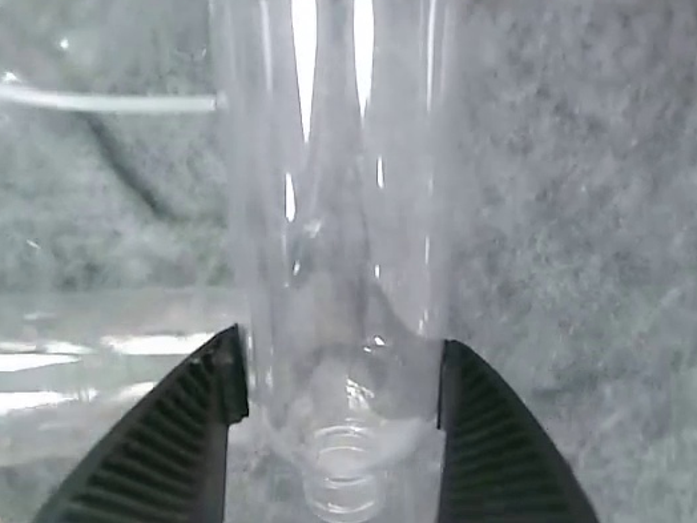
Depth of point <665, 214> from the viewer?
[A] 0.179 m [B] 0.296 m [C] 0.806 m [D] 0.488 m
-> [A]
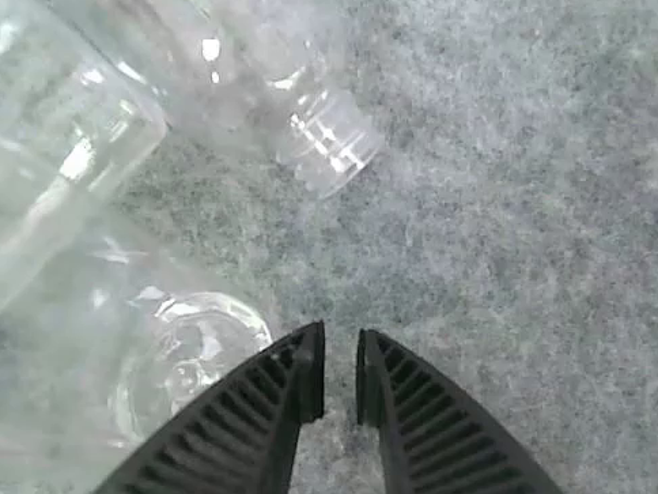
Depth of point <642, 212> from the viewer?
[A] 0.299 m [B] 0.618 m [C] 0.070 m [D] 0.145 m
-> [D]
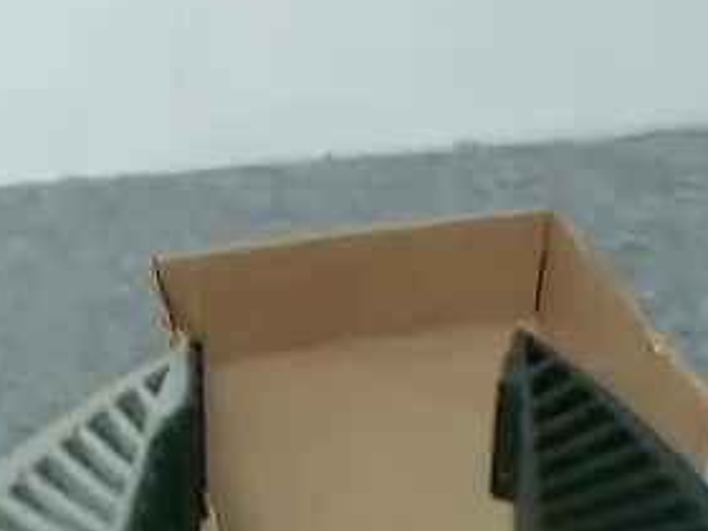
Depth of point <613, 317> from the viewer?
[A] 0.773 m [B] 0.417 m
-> [B]
